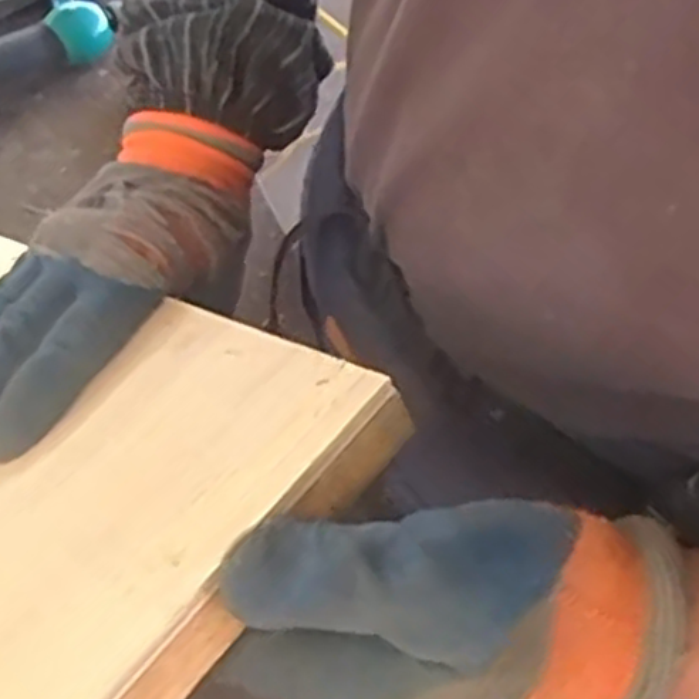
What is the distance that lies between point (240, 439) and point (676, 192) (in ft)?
0.50

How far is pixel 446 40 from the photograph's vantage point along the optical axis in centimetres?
29.3

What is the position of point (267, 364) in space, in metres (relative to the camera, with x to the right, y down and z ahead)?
(-0.030, 0.004, 0.334)

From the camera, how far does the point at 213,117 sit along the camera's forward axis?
16.82 inches

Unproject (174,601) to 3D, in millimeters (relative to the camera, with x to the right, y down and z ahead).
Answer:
(-50, 70, 275)

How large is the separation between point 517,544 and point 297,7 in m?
0.28

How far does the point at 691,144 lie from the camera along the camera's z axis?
0.766 feet

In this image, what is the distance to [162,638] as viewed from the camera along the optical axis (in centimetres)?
27.1

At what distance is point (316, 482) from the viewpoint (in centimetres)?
29.7

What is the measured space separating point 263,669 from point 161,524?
2.02 inches

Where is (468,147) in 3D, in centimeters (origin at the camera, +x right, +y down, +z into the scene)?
(3.6, -6.5, 30.3)

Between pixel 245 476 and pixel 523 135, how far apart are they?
0.13 meters

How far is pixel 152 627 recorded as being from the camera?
0.889ft

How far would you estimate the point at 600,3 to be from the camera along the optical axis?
0.24 metres

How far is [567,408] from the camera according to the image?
1.175 feet

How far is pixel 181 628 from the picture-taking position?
0.27 meters

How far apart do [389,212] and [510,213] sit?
0.07 meters
